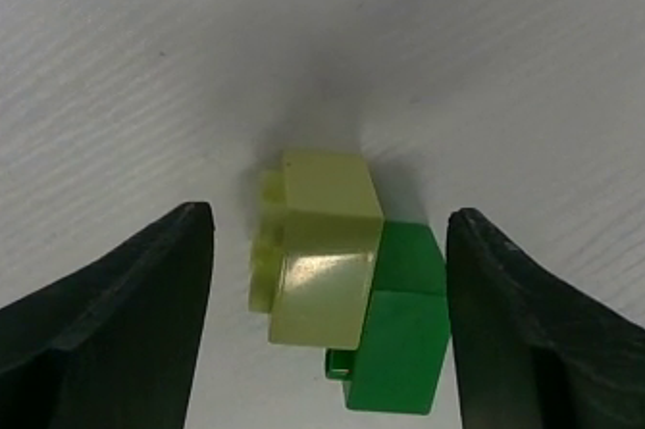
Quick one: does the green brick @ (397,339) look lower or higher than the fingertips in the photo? Lower.
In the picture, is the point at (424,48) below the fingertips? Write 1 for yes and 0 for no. 0.
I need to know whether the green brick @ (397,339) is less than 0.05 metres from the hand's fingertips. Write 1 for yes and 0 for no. 1
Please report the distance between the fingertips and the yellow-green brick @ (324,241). ~0.005 metres.
